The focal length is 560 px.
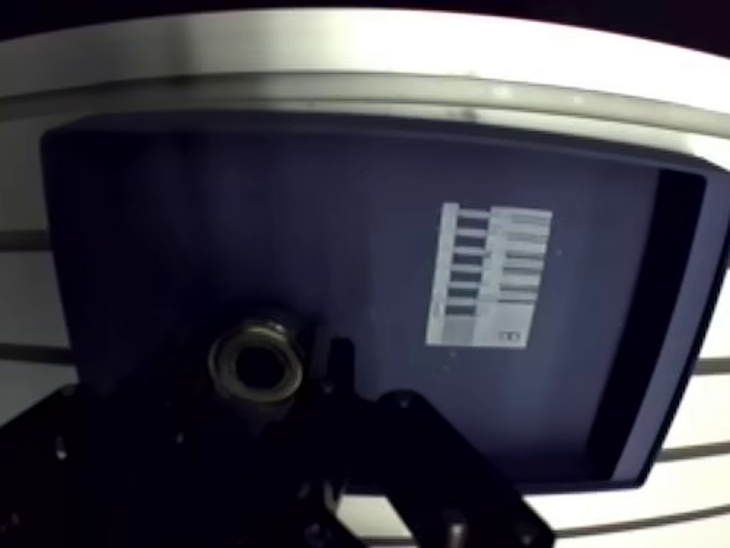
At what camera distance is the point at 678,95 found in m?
0.160

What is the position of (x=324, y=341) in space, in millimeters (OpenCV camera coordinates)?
(-13, 22, 179)

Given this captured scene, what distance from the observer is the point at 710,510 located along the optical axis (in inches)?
9.73

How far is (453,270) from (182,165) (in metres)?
0.091

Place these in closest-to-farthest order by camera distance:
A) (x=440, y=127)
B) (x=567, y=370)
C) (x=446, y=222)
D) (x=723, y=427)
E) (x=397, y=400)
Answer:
(x=397, y=400)
(x=440, y=127)
(x=446, y=222)
(x=567, y=370)
(x=723, y=427)

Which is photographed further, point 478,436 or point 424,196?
point 478,436

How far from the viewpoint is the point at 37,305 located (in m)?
0.190

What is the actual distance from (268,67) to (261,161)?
0.029 m

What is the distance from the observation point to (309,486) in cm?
9.4

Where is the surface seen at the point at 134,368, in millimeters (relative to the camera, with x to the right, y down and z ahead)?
(-84, 34, 191)

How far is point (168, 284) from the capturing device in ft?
0.590

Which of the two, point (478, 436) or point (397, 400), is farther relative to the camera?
point (478, 436)

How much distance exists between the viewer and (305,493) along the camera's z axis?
91 mm

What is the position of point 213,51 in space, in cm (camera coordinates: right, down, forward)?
(-4.6, -6.8, 15.6)

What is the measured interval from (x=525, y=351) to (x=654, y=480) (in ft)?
0.384

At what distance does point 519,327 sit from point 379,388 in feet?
0.177

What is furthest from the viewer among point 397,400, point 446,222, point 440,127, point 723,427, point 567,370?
point 723,427

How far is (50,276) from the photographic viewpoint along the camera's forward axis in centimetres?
18.5

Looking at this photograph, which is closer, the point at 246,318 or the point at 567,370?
the point at 246,318

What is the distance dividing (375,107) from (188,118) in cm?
5.6

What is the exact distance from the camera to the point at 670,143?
0.167 m

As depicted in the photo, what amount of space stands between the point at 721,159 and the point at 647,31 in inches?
2.13

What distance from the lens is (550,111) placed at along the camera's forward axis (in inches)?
6.56
